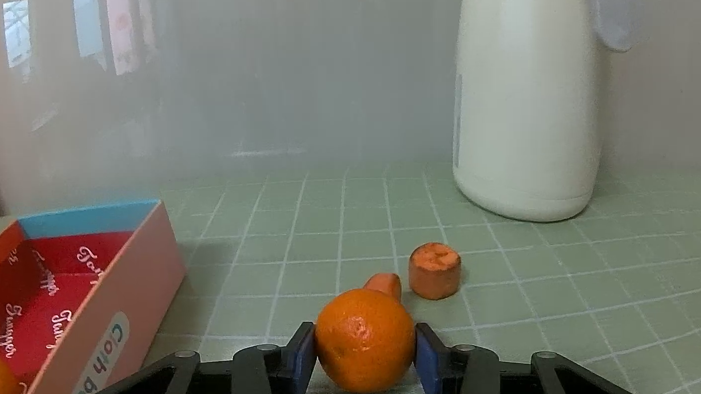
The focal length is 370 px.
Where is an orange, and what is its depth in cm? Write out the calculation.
Location: (364, 328)
Edge pixels: (364, 289), (364, 392)
Size in pixels = 392 − 289 = 103 px
True size ≈ 3.9 cm
Distance from the camera = focal length × true size ÷ size in pixels = 370 × 3.9 ÷ 103 = 14.0 cm
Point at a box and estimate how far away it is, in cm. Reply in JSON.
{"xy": [71, 292], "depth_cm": 21.5}
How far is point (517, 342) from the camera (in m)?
0.175
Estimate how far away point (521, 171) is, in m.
0.248
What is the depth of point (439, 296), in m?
0.205
